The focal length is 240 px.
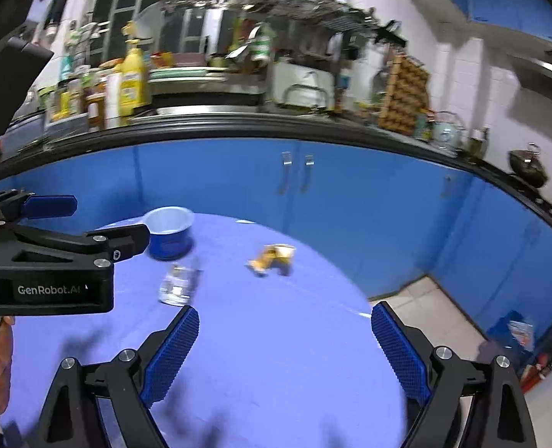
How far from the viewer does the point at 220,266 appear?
350mm

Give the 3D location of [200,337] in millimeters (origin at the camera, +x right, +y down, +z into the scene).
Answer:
(-88, 129, 239)

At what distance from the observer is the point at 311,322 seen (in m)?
0.28

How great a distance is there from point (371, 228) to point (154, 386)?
2.776 feet

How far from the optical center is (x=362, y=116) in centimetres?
106.1

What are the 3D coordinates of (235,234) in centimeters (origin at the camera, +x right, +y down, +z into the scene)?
(-7.4, 1.8, 43.0)

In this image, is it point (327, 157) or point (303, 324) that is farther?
point (327, 157)

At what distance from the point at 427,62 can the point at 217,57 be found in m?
1.35

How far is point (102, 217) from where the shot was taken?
455mm

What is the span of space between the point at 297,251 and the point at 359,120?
2.514ft

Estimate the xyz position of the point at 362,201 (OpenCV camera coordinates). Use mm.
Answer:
(277, -75, 727)

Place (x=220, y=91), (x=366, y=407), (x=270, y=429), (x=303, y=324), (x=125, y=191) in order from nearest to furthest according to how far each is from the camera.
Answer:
(x=270, y=429)
(x=366, y=407)
(x=303, y=324)
(x=125, y=191)
(x=220, y=91)

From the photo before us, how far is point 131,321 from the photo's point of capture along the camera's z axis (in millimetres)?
235

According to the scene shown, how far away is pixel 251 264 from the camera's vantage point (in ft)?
1.17

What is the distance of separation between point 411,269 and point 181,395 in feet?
4.09

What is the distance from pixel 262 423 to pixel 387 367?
0.16 metres

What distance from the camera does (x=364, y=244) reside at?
2.785ft

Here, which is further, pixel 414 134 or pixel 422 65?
pixel 414 134

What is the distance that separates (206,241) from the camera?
400 mm

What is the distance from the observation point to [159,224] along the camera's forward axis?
0.38m

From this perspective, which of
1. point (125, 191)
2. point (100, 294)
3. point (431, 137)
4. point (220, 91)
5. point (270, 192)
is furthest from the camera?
point (431, 137)

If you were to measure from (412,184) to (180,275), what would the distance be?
81.5 centimetres

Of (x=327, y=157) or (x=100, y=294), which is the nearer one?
(x=100, y=294)
